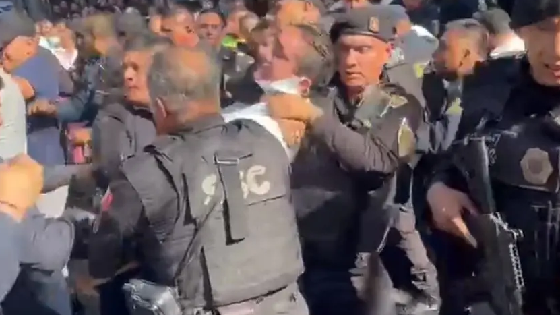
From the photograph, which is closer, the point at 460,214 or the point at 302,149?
the point at 460,214

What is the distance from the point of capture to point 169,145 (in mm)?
2344

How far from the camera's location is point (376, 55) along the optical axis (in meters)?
3.14

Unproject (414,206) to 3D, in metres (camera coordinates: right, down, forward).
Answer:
(0.50, 0.18, 3.50)

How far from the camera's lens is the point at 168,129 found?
242 centimetres

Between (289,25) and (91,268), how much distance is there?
4.12 ft

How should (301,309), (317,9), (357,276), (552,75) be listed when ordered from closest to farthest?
(552,75), (301,309), (357,276), (317,9)

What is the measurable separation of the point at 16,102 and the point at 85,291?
1106mm

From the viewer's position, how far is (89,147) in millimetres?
4028

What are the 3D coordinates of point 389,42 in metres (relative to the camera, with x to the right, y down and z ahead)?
(0.38, -0.40, 3.23)

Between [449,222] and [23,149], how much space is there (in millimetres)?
1997

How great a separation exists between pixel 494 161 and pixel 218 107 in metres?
0.71

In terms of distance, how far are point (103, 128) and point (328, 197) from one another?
97 cm

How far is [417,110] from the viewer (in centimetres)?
323

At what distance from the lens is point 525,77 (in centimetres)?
229

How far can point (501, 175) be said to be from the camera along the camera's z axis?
2.25 metres

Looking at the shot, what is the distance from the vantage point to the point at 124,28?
479 centimetres

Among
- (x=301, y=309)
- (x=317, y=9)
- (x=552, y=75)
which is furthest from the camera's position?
(x=317, y=9)

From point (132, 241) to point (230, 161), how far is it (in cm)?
33

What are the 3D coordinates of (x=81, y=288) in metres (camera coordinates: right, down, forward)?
(-0.60, 0.40, 2.87)

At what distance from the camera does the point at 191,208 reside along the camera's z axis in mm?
2316

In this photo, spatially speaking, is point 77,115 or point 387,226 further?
point 77,115

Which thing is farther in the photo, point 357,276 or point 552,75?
point 357,276
